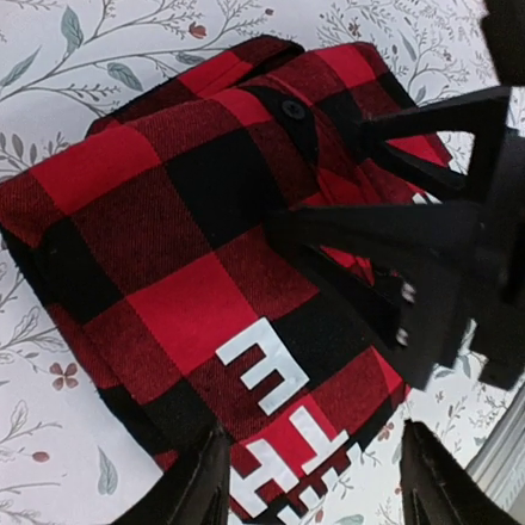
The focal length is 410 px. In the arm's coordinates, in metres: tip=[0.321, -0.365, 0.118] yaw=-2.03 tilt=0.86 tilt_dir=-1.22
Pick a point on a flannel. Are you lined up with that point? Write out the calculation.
Flannel: at (133, 233)
Spot straight below the gripper: (203, 385)
Offset right in the picture ≈ -0.030 m
Offset up in the picture ≈ 0.058 m
Picture right, in the arm's axes = (cos(yaw), sin(yaw)) = (cos(-2.03), sin(-2.03)) = (-0.443, -0.896)
Picture up, in the arm's axes = (-sin(yaw), cos(yaw)) = (0.896, -0.443)
Move = offset right * picture right + offset up * picture up = -0.030 * (-0.443, -0.896) + 0.058 * (0.896, -0.443) = (0.065, 0.001) m
Target = tip + move = (0.321, -0.365) + (0.065, 0.001) = (0.386, -0.364) m
Distance to move = sqrt(0.065^2 + 0.001^2) = 0.065 m
Lined up (within 0.02 m)? 0.065 >= 0.02, so no
